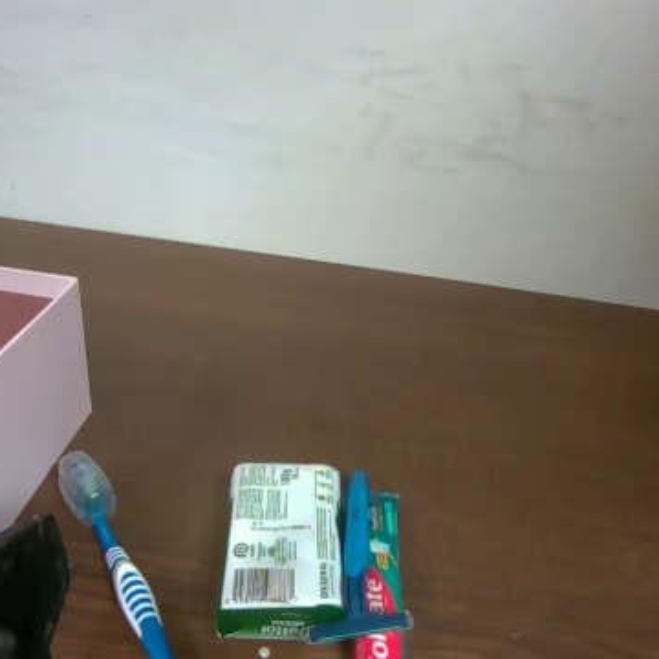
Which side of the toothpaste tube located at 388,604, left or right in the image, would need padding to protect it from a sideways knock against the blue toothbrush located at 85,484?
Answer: Left.
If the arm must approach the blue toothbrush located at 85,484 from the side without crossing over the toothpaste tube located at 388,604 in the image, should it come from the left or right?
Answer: Left.
